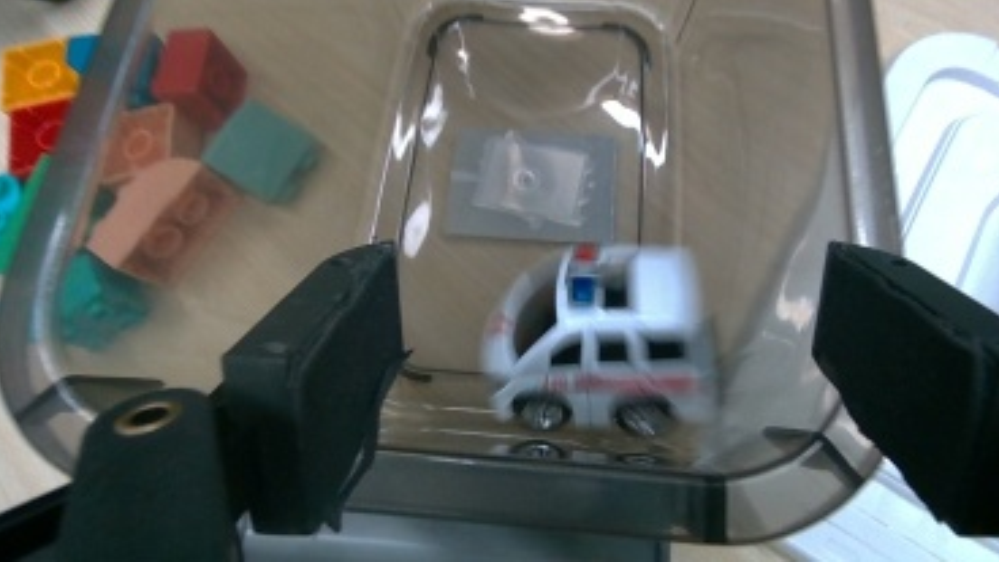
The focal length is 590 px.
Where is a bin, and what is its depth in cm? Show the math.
Position in the image: (853, 183)
Opposite edges: (28, 226), (894, 226)
Span in pixels = 894 − 28 = 866 px
Actual span ≈ 16.7 cm
Depth = focal length × actual span / span in pixels = 590 × 16.7 / 866 = 11.4 cm
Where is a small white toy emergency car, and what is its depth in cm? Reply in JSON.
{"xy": [601, 340], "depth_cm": 22.7}
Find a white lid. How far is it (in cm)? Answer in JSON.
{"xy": [986, 166], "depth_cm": 25.3}
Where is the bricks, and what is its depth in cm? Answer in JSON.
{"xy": [158, 196], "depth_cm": 13.9}
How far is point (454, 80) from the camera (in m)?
0.271
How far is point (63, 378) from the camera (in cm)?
9.4
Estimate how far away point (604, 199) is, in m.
0.252
